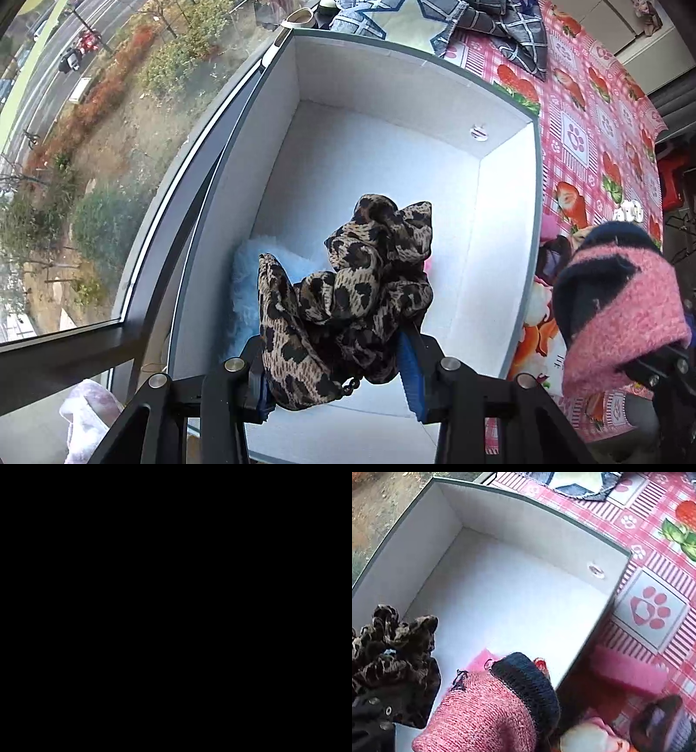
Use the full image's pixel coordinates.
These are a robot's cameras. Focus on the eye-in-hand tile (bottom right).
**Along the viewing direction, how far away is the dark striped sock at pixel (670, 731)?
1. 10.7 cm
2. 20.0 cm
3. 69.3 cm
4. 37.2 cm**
2. 20.0 cm

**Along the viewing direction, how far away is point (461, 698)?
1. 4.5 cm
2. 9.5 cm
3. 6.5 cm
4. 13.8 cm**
2. 9.5 cm

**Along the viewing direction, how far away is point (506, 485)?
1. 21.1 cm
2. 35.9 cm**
2. 35.9 cm

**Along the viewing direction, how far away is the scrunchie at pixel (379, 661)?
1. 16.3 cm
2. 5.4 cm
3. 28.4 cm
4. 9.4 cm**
1. 16.3 cm

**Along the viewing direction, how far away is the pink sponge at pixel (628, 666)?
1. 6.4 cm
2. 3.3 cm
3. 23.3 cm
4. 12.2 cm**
3. 23.3 cm

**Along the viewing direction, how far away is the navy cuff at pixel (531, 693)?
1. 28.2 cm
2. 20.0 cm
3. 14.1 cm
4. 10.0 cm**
4. 10.0 cm

